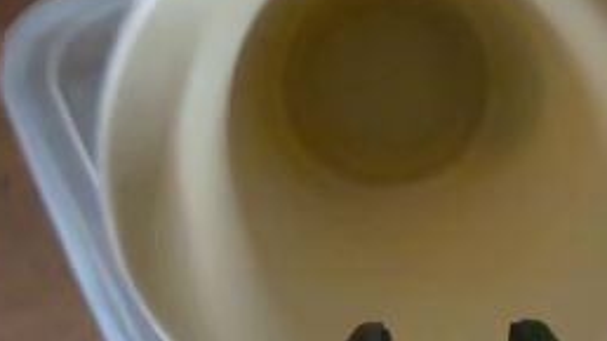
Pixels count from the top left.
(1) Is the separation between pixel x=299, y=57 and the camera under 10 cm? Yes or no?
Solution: no
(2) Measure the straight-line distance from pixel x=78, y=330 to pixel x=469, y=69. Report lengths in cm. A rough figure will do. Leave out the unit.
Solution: 17
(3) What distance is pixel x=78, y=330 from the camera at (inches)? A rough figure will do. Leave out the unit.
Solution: 12
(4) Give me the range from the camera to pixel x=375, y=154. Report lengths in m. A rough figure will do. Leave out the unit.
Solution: 0.27
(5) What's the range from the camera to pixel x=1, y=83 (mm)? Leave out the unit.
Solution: 297
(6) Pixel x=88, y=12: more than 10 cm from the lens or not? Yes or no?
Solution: yes
